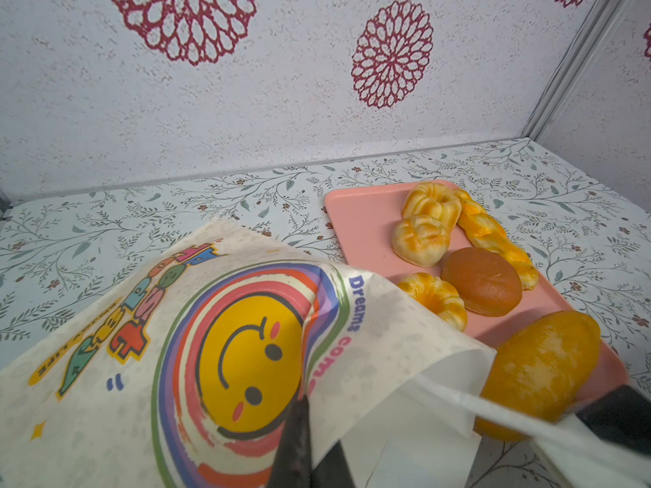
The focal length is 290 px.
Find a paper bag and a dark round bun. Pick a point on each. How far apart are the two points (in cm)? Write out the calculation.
Paper bag: pixel (135, 412), depth ≈ 12.1 cm
Dark round bun: pixel (483, 278), depth ≈ 35.8 cm
Gap across the image ≈ 29.4 cm
Depth gap = 35.8 − 12.1 = 23.7 cm
Distance = √(gap across the image² + depth gap²) = √(29.4² + 23.7²) = 37.8 cm
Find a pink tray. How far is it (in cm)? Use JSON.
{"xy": [362, 209], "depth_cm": 50.4}
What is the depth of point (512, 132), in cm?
76.2
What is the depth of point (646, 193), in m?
0.60
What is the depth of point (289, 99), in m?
0.54
